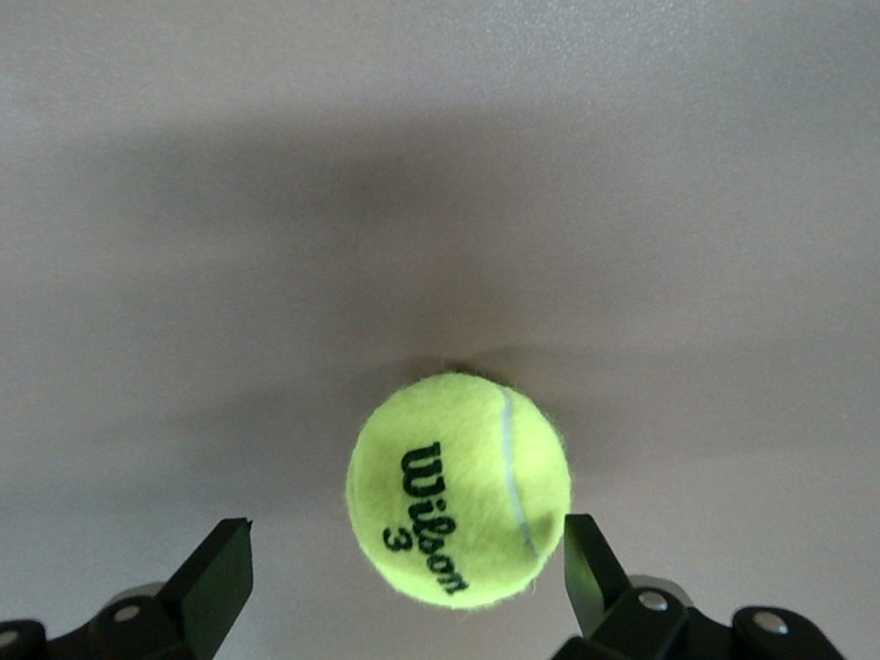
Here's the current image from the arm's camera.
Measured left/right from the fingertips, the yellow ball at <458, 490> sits 1.5 cm to the right.
